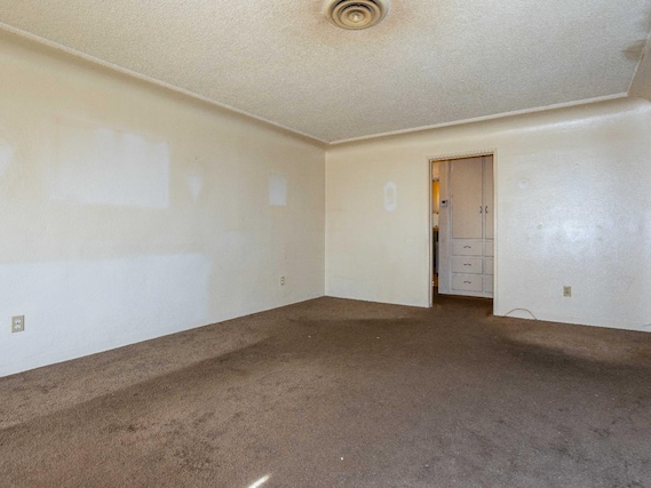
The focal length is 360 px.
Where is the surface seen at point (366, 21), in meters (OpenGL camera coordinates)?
(0.25, 1.34, -2.15)

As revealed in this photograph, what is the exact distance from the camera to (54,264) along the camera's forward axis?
277cm

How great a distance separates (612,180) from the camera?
3.66 m

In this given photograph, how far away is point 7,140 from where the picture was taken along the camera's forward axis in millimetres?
2548

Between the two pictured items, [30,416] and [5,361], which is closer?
[30,416]

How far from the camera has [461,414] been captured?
76.3 inches

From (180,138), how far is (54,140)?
108 centimetres

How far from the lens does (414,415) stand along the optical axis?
193 cm

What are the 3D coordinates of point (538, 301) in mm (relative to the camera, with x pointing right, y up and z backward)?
(2443, -655, -4069)

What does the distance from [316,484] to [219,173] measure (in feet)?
10.9

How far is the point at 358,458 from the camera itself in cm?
157

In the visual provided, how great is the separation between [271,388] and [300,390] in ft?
0.62

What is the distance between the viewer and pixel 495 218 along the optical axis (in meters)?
4.29

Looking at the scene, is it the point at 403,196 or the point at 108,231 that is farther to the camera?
the point at 403,196

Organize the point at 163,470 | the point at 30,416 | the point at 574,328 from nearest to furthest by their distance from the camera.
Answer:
1. the point at 163,470
2. the point at 30,416
3. the point at 574,328

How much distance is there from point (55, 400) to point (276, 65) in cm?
268

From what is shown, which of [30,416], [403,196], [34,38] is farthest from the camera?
[403,196]

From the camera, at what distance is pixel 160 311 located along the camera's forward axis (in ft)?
11.4

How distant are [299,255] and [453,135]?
2.60 m

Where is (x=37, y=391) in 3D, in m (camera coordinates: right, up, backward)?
(-1.80, -0.92, -2.28)

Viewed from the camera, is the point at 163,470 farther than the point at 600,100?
No

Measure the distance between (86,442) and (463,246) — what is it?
5343 mm

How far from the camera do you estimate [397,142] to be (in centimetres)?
490
